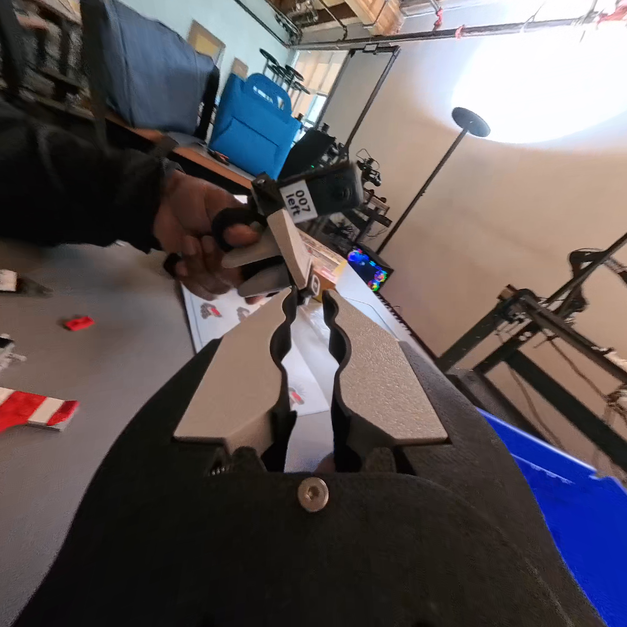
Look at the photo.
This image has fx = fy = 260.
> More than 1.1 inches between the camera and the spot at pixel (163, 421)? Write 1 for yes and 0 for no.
1
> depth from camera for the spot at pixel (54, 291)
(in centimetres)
22.4 centimetres
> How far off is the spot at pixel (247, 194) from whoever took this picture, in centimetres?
110.2 centimetres
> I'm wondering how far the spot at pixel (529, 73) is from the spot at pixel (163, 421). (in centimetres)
373.3 centimetres
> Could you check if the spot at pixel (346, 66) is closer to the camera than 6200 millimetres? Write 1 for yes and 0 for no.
1
